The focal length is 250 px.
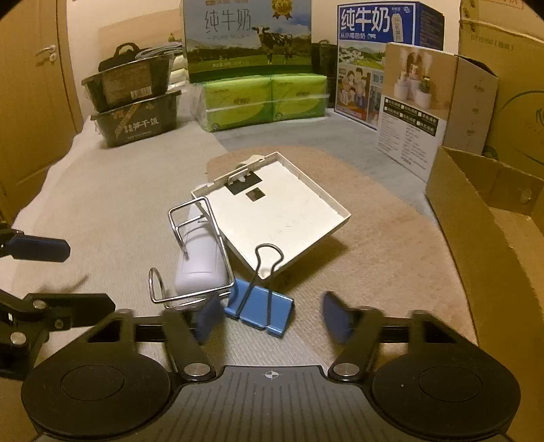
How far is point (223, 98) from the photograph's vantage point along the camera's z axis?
0.40 meters

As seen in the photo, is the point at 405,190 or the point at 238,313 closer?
the point at 238,313

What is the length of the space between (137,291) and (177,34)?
1.46m

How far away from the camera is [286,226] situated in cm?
17.4

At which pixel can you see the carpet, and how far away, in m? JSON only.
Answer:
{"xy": [102, 204], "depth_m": 0.272}

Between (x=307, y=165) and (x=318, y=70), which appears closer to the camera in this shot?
(x=307, y=165)

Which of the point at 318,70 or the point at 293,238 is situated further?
the point at 318,70

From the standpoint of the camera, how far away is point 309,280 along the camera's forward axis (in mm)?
183

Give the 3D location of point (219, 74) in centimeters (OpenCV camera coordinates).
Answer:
(-10.3, -32.1, 42.7)

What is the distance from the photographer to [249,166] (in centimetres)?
20.4

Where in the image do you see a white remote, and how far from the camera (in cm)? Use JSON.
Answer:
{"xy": [200, 265], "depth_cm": 17.4}

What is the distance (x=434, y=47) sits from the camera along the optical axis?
28.2cm

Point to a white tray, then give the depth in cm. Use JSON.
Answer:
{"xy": [282, 218], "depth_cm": 18.0}

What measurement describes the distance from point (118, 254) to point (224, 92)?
0.34m

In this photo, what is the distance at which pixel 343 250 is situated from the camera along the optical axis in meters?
0.21

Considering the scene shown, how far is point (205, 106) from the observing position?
0.41 metres

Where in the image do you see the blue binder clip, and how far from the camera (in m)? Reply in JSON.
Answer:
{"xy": [260, 309], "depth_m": 0.151}

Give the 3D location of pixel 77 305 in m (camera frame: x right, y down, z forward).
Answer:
(-0.097, 0.035, 0.096)

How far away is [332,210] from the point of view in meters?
0.18

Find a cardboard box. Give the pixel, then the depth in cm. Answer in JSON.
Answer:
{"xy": [475, 218], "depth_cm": 15.2}

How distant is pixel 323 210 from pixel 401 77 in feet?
0.86

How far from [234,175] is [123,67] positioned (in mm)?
402
